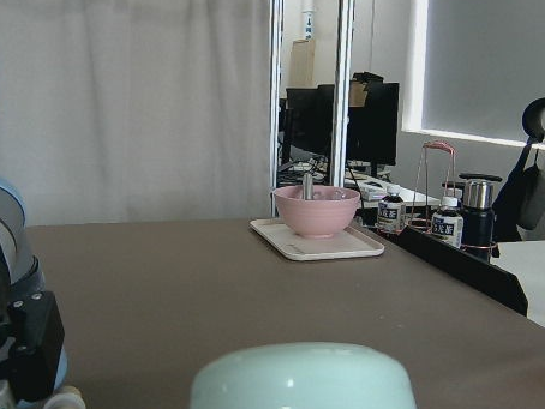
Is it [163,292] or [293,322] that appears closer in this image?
[293,322]

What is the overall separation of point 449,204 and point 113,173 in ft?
3.77

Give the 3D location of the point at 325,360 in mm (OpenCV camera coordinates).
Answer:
(12, 34, 123)

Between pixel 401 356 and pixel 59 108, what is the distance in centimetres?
148.5

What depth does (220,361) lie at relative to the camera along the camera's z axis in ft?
0.40

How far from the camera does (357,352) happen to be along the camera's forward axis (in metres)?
0.13

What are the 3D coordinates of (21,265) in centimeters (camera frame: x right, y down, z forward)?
(-19.5, 4.8, 42.7)

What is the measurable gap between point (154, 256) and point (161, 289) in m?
0.19

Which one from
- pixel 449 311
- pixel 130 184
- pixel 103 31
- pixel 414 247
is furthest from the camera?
pixel 130 184

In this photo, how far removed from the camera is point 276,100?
6.520ft

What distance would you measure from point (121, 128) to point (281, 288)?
3.681ft

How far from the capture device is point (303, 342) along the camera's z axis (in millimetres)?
737

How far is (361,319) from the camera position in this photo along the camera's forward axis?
81.8cm

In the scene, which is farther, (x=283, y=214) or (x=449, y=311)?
(x=283, y=214)

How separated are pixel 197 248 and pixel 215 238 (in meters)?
0.09

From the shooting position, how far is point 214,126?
194.2 cm

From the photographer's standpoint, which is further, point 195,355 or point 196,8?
point 196,8

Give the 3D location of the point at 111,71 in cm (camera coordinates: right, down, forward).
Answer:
(-53.2, -43.9, 180.7)

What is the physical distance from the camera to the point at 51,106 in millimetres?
1796

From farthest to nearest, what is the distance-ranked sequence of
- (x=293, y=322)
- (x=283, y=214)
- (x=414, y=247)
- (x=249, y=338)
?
(x=283, y=214) → (x=414, y=247) → (x=293, y=322) → (x=249, y=338)

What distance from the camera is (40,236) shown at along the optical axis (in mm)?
1208

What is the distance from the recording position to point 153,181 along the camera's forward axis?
1.92 meters

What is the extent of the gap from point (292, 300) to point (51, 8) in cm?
138.9
